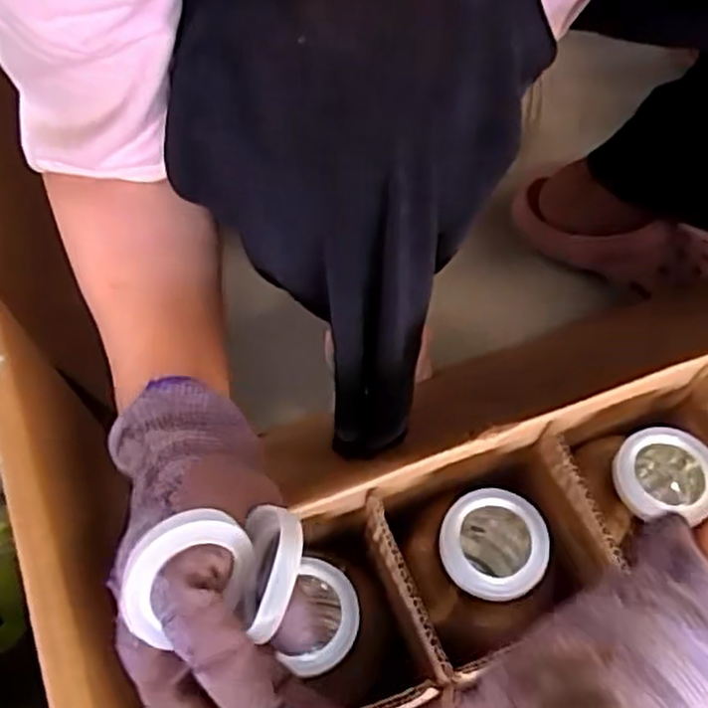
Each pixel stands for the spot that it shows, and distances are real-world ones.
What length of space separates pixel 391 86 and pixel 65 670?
24.8cm

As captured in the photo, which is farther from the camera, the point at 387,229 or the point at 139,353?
the point at 139,353

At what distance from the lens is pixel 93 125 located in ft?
1.040

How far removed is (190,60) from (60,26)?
0.129ft

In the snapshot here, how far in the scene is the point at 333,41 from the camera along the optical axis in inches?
8.00

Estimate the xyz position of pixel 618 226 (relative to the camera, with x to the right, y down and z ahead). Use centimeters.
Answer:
(24.1, -11.7, 67.6)

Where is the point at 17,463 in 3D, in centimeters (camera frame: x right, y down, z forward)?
(-14.8, 4.8, 32.6)

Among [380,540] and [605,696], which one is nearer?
[605,696]

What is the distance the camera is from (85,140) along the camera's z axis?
327 millimetres

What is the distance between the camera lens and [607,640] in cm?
23.6

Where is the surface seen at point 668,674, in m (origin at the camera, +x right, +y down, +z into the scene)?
(0.097, 0.099, 0.228)

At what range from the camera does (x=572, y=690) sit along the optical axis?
0.229m

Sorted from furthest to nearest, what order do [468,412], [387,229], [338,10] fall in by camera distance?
[468,412]
[387,229]
[338,10]

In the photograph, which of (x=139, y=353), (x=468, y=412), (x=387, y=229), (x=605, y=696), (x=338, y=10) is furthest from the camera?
(x=468, y=412)

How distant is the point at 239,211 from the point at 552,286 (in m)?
0.447

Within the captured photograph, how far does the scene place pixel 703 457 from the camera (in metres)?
0.394

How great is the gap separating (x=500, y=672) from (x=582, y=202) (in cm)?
51.8

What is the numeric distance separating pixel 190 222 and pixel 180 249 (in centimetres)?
2.1

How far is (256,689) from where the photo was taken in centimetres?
27.4

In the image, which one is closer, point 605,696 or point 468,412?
point 605,696

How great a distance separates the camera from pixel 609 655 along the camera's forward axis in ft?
0.760

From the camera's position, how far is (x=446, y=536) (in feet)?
1.232

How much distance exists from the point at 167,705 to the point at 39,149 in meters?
0.261
